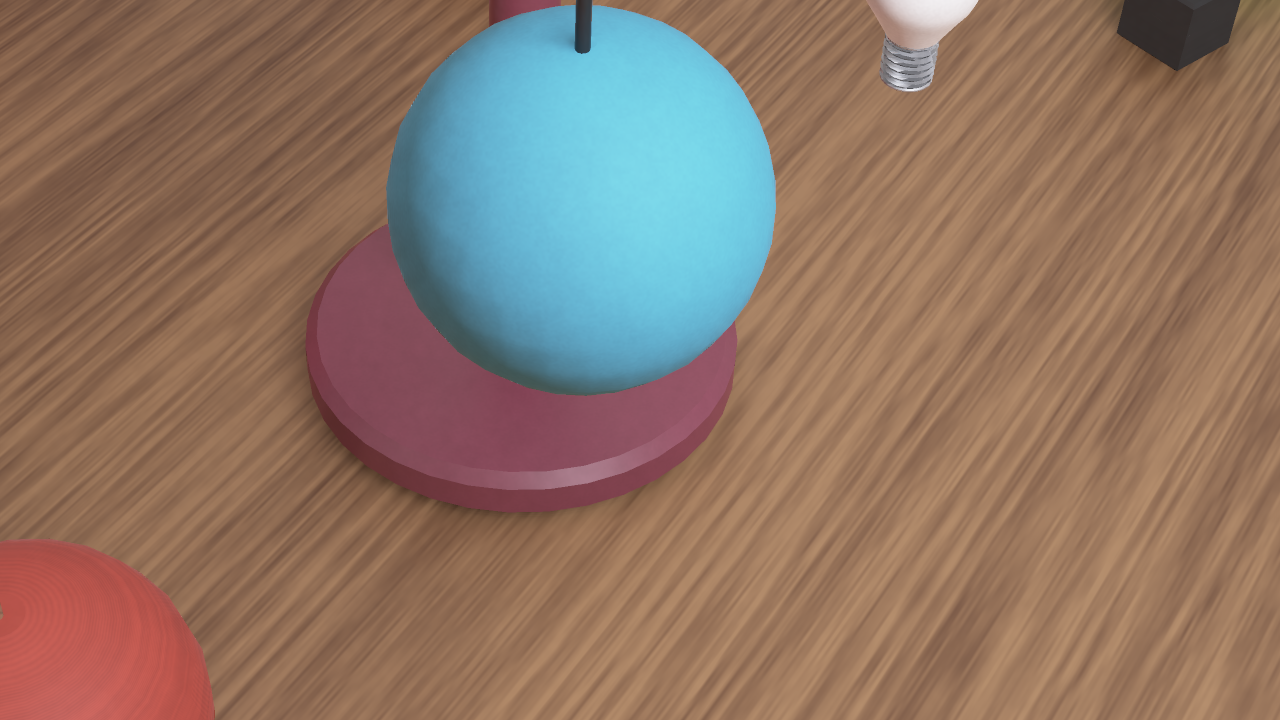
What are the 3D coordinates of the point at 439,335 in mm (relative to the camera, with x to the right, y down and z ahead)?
(-50, -6, 534)

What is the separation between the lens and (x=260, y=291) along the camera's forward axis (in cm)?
56.3

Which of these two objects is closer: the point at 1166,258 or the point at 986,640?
the point at 986,640

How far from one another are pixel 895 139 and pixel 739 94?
272mm

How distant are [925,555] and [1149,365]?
0.309 ft

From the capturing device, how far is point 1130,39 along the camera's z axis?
0.659 m

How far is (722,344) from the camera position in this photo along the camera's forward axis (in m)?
0.536

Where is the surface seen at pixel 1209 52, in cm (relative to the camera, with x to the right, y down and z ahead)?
(17.6, -9.5, 65.7)

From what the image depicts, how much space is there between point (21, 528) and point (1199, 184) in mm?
339

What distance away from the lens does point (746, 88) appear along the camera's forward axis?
25.02 inches

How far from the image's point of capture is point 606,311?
0.339 meters

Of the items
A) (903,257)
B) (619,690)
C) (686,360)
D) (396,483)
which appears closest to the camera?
(686,360)

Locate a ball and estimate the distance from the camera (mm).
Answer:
[581,201], 333 mm

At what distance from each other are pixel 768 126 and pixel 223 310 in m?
0.170

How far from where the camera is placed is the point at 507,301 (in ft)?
1.115

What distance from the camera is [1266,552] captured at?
0.513m

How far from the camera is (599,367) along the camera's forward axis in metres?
0.349

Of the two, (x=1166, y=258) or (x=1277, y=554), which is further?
(x=1166, y=258)
